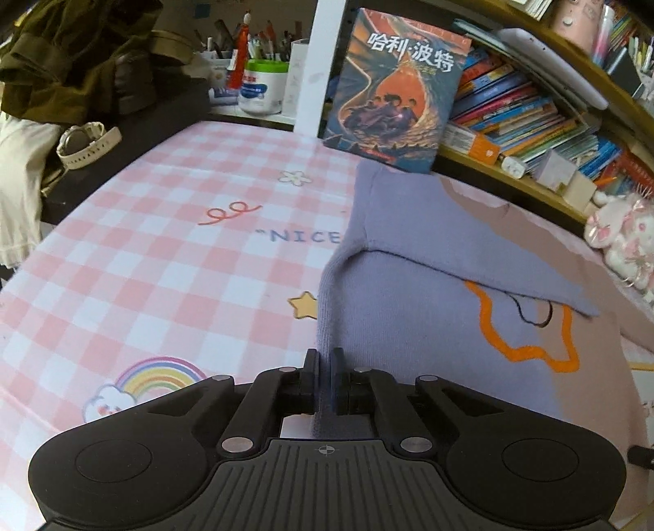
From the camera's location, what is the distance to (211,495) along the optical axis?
42 millimetres

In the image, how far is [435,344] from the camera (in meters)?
0.19

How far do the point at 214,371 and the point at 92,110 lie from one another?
38.2cm

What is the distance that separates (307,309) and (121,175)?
282mm

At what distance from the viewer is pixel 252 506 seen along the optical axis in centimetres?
4.1

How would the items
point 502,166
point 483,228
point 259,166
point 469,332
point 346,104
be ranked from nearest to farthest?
point 469,332, point 483,228, point 259,166, point 346,104, point 502,166

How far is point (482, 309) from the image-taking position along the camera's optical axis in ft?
0.74

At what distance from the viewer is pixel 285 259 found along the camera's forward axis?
0.24 metres

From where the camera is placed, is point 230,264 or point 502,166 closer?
point 230,264

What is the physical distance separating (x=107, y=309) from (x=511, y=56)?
0.61 meters

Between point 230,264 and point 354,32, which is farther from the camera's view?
point 354,32

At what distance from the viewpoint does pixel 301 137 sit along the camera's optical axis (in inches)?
17.12

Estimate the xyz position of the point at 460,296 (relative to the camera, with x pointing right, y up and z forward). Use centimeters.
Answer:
(10.7, -1.2, 23.1)

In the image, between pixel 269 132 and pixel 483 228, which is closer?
pixel 483 228

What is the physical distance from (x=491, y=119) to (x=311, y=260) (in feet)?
1.51

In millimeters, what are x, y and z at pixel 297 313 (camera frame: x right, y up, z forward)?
(-21, -22, 207)

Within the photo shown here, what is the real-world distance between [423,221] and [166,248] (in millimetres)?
231

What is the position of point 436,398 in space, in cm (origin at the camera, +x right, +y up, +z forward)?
(3.1, -3.4, 7.9)

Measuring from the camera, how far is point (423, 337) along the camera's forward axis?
19.5 centimetres

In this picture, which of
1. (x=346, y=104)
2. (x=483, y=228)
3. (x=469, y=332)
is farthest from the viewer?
(x=346, y=104)

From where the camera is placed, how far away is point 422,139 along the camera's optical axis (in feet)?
1.26

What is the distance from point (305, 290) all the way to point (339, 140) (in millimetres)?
288

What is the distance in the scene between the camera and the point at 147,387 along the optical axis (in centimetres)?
14.6
